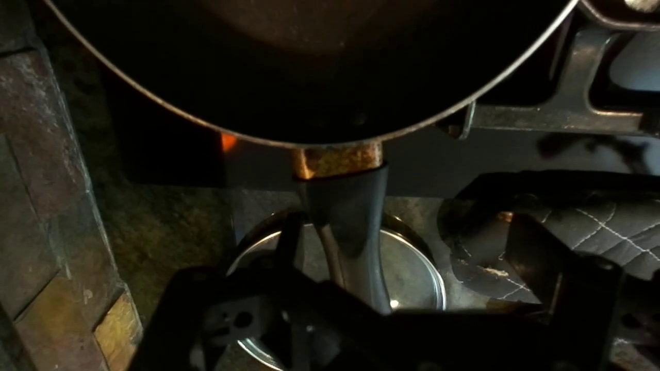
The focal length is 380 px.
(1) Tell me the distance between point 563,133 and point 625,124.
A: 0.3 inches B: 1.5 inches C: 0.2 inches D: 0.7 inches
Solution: B
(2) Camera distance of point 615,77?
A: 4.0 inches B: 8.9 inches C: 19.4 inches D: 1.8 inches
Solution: B
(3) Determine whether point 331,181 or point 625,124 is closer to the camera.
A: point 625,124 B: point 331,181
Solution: B
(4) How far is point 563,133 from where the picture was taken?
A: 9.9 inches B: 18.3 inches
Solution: A
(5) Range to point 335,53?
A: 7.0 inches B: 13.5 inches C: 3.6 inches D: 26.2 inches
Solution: A
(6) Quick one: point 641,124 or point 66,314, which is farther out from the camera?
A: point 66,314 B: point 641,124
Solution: A
